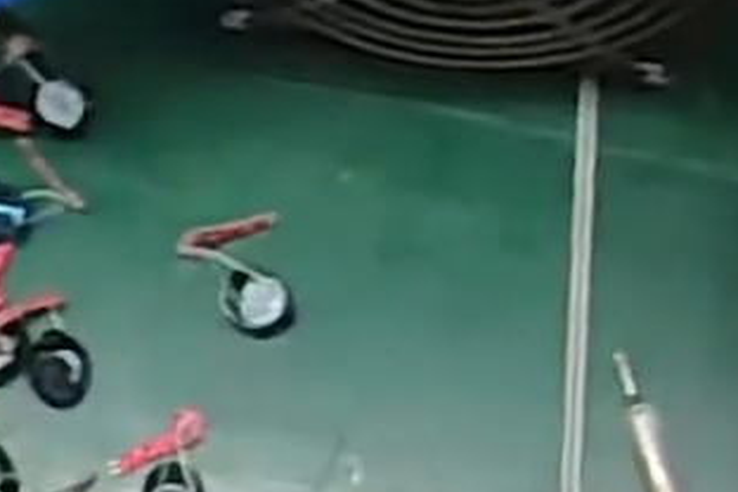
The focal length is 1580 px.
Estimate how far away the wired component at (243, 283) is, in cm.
40.1
